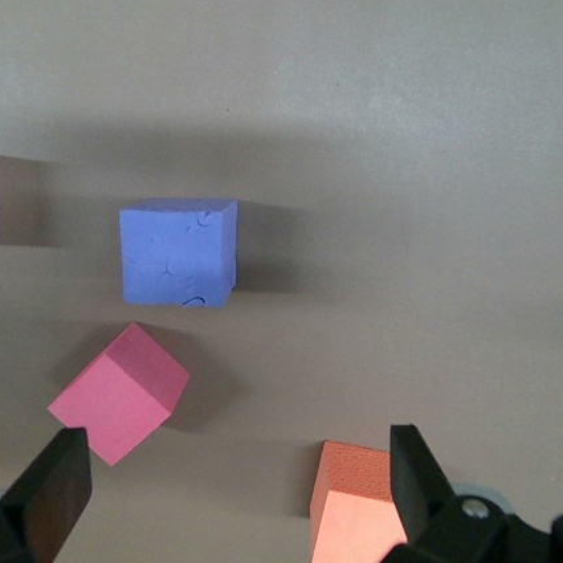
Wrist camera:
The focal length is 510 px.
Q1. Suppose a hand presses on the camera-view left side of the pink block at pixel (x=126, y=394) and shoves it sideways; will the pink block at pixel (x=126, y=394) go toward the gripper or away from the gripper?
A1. toward the gripper

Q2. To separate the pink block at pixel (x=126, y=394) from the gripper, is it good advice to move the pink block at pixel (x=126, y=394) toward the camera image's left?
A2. yes

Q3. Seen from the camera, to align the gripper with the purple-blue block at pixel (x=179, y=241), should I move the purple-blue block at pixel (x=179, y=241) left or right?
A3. right

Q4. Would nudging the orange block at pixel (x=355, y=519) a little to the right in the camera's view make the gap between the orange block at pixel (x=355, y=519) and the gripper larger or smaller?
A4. larger

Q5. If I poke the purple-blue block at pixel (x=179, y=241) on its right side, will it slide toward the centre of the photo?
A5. no

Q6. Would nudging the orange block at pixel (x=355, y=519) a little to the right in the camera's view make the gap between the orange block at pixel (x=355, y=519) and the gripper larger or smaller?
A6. larger

